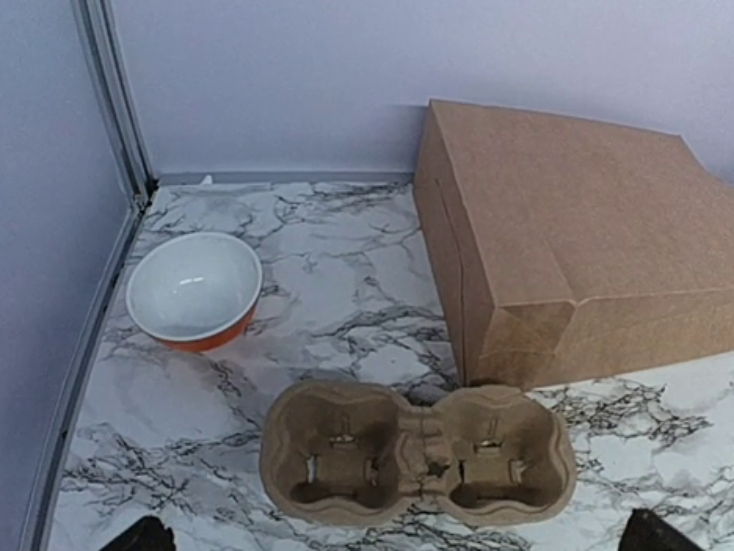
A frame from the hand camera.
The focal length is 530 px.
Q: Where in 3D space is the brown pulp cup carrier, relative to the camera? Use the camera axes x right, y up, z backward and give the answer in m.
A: (-0.032, -0.134, -0.375)
